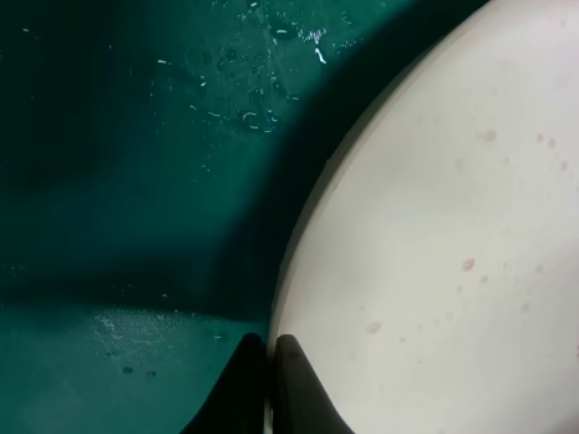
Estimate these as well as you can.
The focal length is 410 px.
Q1. For the fingers to point straight at the plate located at (489,210), how much horizontal and vertical travel is needed in inches? Reply in plain English.
A1. Approximately 2.5 inches to the right and 0.9 inches up.

Q2. For the fingers to point straight at the wet tray located at (55,172), how much horizontal and vertical travel is needed in inches? Reply in plain English.
A2. Approximately 1.6 inches to the left and 1.7 inches up.

Q3. After a 3 inches push forward along its pointing axis, is the end effector still shy of the plate located at (489,210)? Write 1 for yes and 0 for no.
A3. 0

